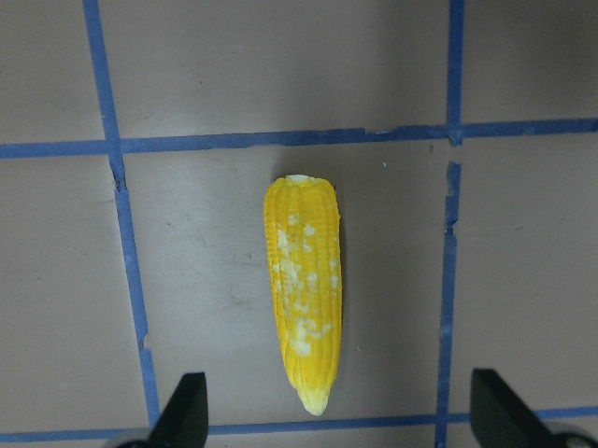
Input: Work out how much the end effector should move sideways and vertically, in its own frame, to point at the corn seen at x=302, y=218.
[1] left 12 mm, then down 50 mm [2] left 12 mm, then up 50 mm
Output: 2
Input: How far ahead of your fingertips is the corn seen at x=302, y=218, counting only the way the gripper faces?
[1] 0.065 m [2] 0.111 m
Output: 2
